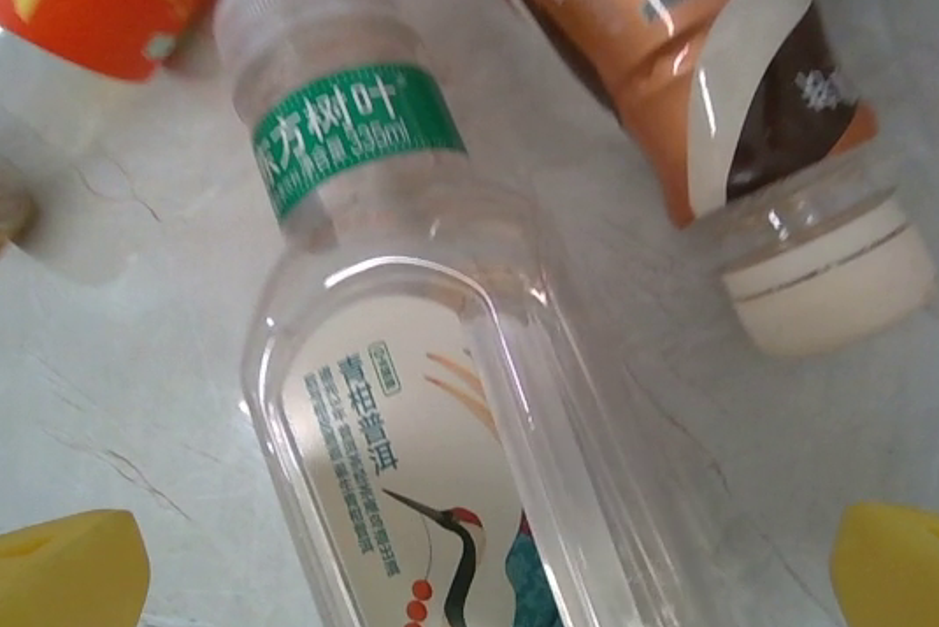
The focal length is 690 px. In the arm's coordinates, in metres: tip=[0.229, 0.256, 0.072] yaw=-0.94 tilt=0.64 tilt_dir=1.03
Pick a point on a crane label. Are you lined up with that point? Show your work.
Crane label: at (451, 459)
Where the gripper would land, going straight down: (496, 535)
Gap right in the image: about -0.007 m
Gap up in the image: about 0.011 m
Image right, in the arm's axes = (cos(yaw), sin(yaw)) = (cos(-0.94), sin(-0.94)) = (0.590, -0.808)
Image up, in the arm's axes = (-sin(yaw), cos(yaw)) = (0.808, 0.590)
Move = gap right * image right + gap up * image up = -0.007 * (0.590, -0.808) + 0.011 * (0.808, 0.590) = (0.005, 0.012) m
Target = tip + move = (0.229, 0.256) + (0.005, 0.012) = (0.234, 0.268) m
Length of the move = sqrt(0.005^2 + 0.012^2) = 0.013 m
Lined up (within 0.02 m)? 0.013 < 0.02, so yes
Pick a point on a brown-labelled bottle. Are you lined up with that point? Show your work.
Brown-labelled bottle: at (695, 51)
Where the gripper would land, going straight down: (496, 535)
Gap right in the image: about 0.030 m
Gap up in the image: about 0.073 m
Image right, in the arm's axes = (cos(yaw), sin(yaw)) = (cos(-0.94), sin(-0.94)) = (0.590, -0.808)
Image up, in the arm's axes = (-sin(yaw), cos(yaw)) = (0.808, 0.590)
Move = gap right * image right + gap up * image up = 0.030 * (0.590, -0.808) + 0.073 * (0.808, 0.590) = (0.077, 0.019) m
Target = tip + move = (0.229, 0.256) + (0.077, 0.019) = (0.306, 0.275) m
Length of the move = sqrt(0.077^2 + 0.019^2) = 0.079 m
Lined up (within 0.02 m)? 0.079 >= 0.02, so no
